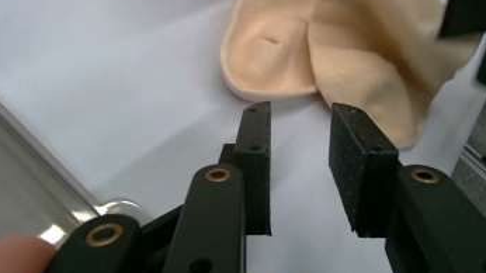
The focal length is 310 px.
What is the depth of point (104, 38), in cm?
13.8
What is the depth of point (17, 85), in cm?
11.5
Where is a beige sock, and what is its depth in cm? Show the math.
Pixel: (384, 64)
Edge pixels: (317, 0), (443, 82)
Size in pixels = sqrt((443 - 317)**2 + (82 - 0)**2) = 150 px
Actual size ~ 7.7 cm
Depth = focal length * actual size / size in pixels = 310 * 7.7 / 150 = 15.9 cm
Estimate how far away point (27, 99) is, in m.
0.113
